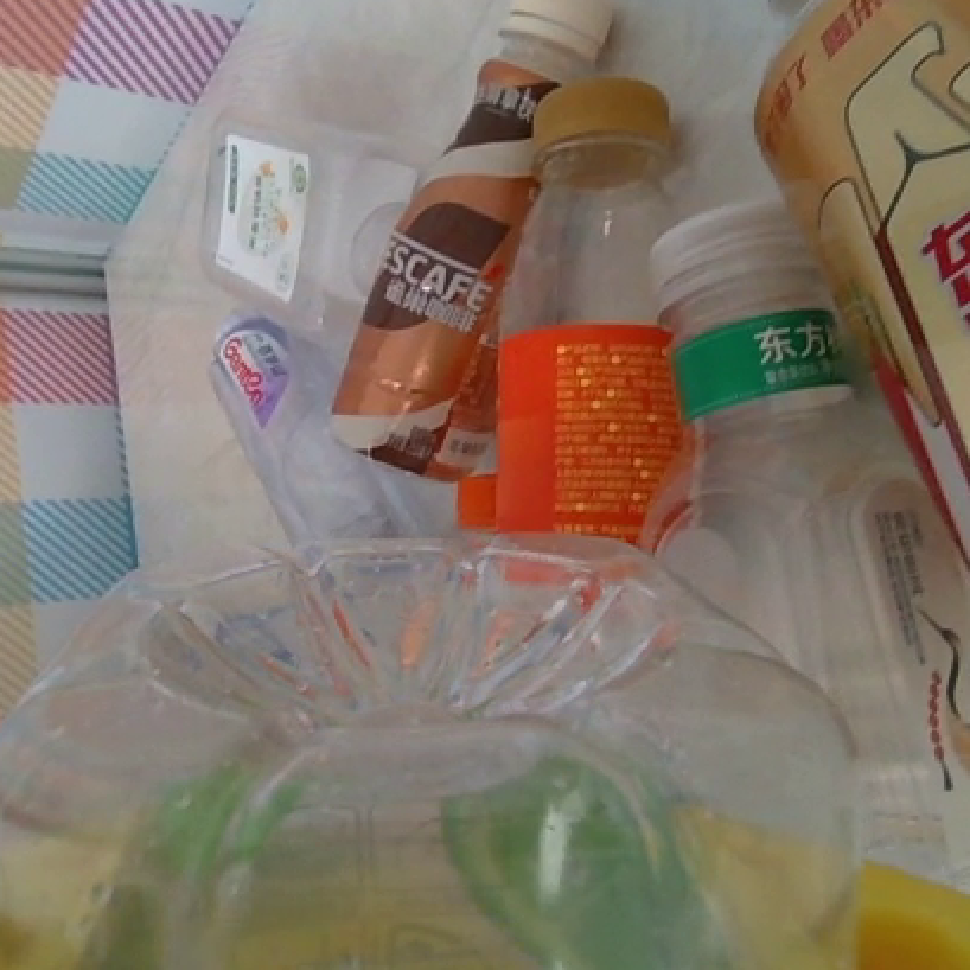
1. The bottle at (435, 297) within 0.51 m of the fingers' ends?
Yes.
